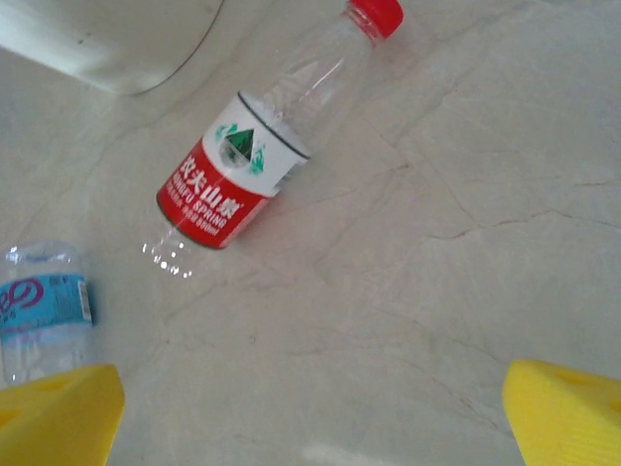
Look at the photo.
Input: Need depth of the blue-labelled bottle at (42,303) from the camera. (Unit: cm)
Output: 32.5 cm
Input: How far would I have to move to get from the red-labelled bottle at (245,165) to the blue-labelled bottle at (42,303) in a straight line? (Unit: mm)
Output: 232 mm
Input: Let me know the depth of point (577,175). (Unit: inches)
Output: 7.9 in
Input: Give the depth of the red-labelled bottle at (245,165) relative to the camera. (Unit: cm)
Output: 23.6 cm
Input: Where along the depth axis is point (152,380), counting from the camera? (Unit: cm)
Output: 32.6 cm
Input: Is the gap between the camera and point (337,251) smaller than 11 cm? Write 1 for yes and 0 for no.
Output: 0
